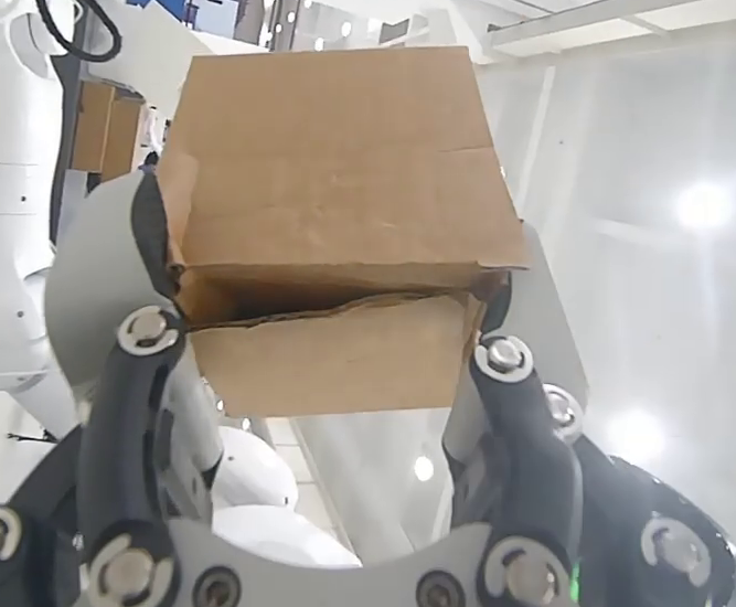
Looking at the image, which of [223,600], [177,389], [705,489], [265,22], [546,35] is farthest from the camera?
[265,22]

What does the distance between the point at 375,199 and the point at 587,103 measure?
7.315 meters

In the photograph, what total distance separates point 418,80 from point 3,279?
486 millimetres

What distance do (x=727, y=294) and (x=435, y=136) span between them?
5.665 meters

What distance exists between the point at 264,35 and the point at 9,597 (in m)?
9.189

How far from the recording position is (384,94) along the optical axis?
0.127 meters

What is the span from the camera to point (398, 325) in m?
0.116

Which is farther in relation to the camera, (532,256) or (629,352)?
(629,352)

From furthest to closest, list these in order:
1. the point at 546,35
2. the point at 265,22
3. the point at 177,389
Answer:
1. the point at 265,22
2. the point at 546,35
3. the point at 177,389

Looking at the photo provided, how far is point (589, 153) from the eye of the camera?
254.25 inches

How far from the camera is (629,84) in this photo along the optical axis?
19.468 feet

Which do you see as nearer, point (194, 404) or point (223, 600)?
point (223, 600)

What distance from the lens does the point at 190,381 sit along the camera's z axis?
91 mm

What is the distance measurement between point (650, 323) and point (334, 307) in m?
5.991

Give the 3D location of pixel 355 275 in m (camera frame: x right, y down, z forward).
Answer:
(-0.002, -0.006, 0.106)

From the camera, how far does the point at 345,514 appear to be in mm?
7899

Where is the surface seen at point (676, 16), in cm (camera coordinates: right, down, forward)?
(303.5, -278.0, 491.3)

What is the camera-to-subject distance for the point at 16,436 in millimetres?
5038

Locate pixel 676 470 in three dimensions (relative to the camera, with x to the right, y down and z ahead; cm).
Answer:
(253.6, 136.5, 465.4)

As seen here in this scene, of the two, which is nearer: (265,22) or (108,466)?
(108,466)

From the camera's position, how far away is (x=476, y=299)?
0.372 feet

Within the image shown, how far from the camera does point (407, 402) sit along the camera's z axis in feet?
0.472

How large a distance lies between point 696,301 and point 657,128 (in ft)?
6.530
